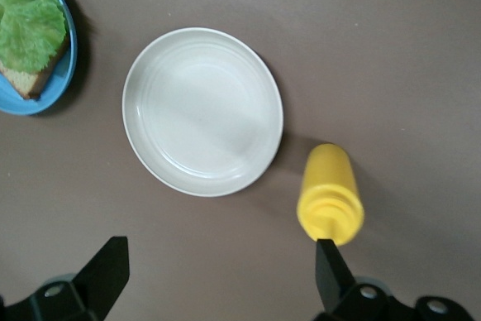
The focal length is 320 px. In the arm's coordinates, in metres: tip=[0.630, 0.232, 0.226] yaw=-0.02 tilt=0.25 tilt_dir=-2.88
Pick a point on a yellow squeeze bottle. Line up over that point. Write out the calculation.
Yellow squeeze bottle: at (330, 210)
Where the gripper would land: (282, 144)
Gap right in the picture: about 0.053 m
Gap up in the picture: about -0.010 m
Picture right, in the arm's axes = (cos(yaw), sin(yaw)) = (cos(-0.02), sin(-0.02)) = (1.000, -0.020)
Picture up, in the arm's axes = (-sin(yaw), cos(yaw)) = (0.020, 1.000)
Move = gap right * picture right + gap up * picture up = 0.053 * (1.000, -0.020) + (-0.010) * (0.020, 1.000) = (0.053, -0.011) m
Goal = tip + move = (0.630, 0.232) + (0.053, -0.011) = (0.683, 0.221) m
Length of the move = sqrt(0.053^2 + (-0.011)^2) = 0.054 m
Already lined up (within 0.02 m)? 0.054 >= 0.02, so no
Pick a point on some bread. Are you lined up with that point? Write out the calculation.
Bread: at (28, 84)
Where the gripper would land: (282, 144)
Gap right in the picture: about -0.339 m
Gap up in the picture: about 0.071 m
Picture right, in the arm's axes = (cos(yaw), sin(yaw)) = (cos(-0.02), sin(-0.02)) = (1.000, -0.020)
Picture up, in the arm's axes = (-sin(yaw), cos(yaw)) = (0.020, 1.000)
Move = gap right * picture right + gap up * picture up = -0.339 * (1.000, -0.020) + 0.071 * (0.020, 1.000) = (-0.338, 0.078) m
Goal = tip + move = (0.630, 0.232) + (-0.338, 0.078) = (0.292, 0.310) m
Length of the move = sqrt((-0.338)^2 + 0.078^2) = 0.347 m
Lined up (within 0.02 m)? 0.347 >= 0.02, so no
